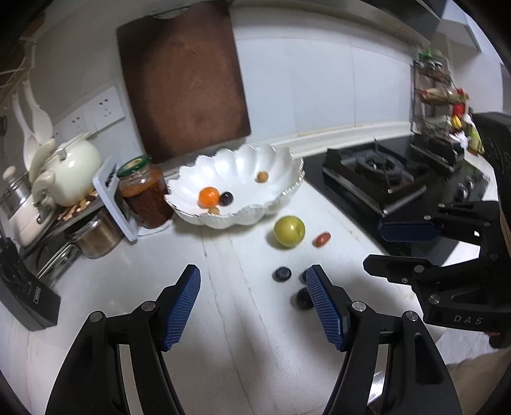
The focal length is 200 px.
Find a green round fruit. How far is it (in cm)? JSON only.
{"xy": [290, 228], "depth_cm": 27.9}
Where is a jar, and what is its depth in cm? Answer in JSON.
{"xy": [142, 188], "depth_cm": 33.1}
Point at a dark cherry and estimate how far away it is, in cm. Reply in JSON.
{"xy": [226, 199], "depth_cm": 38.8}
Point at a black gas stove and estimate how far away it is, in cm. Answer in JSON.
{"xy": [382, 180], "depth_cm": 32.6}
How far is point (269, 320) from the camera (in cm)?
21.9
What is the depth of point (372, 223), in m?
0.300
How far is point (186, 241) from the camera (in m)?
0.351
